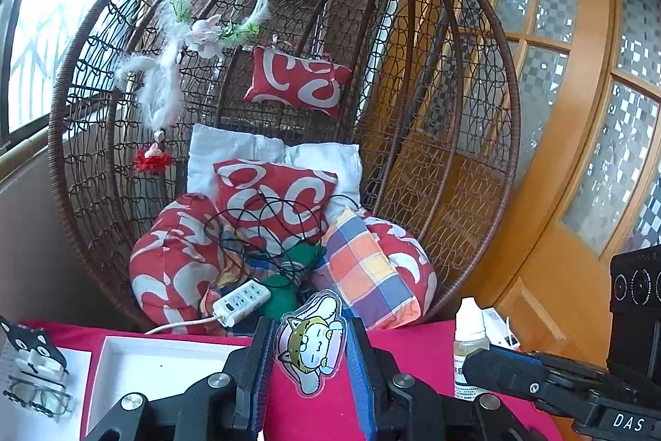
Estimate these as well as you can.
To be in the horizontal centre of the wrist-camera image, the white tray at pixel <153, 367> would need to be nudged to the right.
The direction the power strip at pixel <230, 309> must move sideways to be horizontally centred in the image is right.
